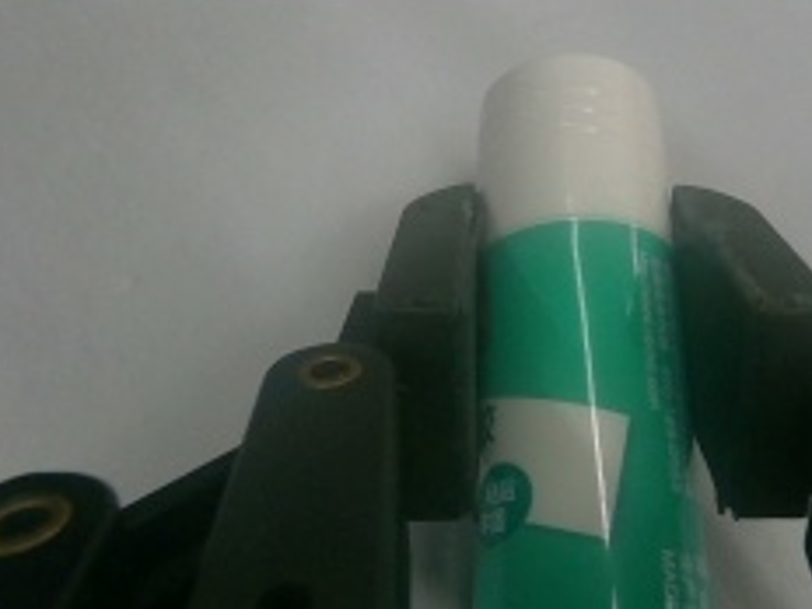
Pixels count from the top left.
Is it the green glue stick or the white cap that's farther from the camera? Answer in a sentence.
The white cap is the farther one.
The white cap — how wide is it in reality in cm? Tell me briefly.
roughly 2.1 centimetres
